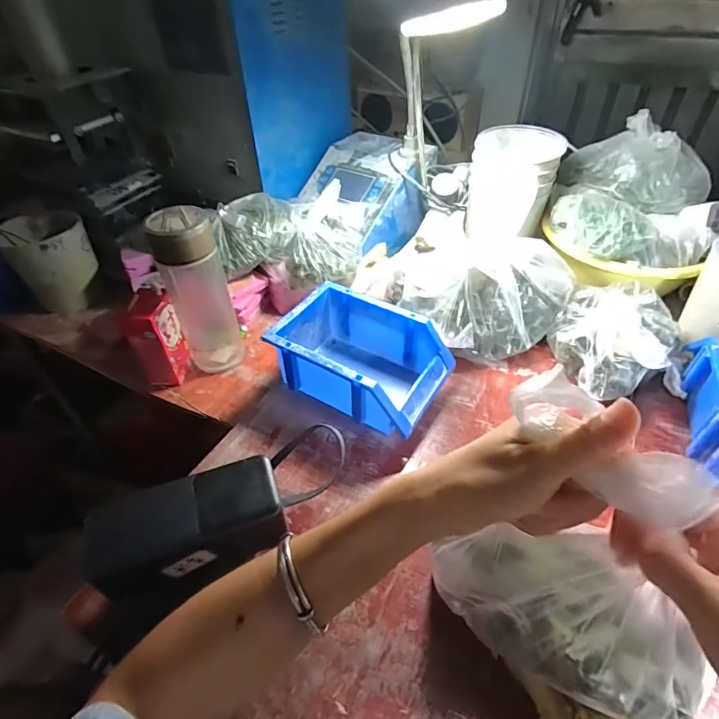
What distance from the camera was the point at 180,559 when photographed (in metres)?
0.298

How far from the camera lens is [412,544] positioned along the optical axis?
9.64 inches

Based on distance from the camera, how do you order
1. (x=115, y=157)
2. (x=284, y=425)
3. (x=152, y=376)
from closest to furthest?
(x=284, y=425), (x=152, y=376), (x=115, y=157)

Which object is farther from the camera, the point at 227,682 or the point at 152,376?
the point at 152,376

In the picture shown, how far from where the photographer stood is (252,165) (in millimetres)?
677

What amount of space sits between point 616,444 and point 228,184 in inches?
27.51

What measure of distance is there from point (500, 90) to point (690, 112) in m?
0.448

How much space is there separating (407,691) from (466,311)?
0.362 meters

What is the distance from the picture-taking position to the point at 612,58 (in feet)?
3.424

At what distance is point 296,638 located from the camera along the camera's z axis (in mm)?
244

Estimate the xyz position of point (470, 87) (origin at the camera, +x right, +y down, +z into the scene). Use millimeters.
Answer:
(274, -672, 1090)

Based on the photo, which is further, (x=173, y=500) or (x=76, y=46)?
(x=76, y=46)

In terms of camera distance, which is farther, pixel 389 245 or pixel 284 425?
pixel 389 245

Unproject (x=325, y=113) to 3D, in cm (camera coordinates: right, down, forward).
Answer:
(-5.5, -40.3, 72.4)

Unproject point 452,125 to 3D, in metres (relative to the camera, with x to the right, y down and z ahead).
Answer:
(0.215, -0.543, 1.028)

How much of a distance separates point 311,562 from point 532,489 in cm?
12.4

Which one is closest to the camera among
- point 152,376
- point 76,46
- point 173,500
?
point 173,500

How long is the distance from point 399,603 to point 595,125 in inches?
49.97

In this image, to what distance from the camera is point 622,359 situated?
0.476 meters

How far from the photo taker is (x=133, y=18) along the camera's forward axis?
609 mm

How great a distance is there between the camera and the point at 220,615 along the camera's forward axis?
241 mm

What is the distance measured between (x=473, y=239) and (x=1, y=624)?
1.045 metres

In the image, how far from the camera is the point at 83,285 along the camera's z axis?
2.253 ft
